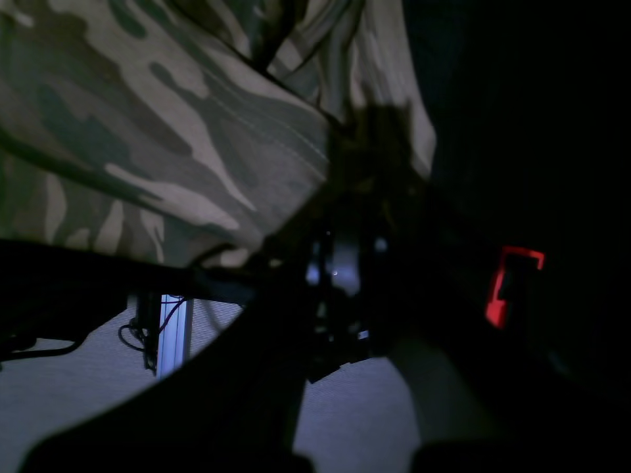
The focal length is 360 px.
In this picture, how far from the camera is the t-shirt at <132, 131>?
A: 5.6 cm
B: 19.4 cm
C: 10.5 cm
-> B
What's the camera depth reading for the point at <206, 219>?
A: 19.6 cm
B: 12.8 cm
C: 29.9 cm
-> A
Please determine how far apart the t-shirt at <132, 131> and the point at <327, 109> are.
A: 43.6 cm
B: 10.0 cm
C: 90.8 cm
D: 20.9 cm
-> B
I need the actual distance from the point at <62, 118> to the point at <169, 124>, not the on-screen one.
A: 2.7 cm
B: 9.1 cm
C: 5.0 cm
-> C
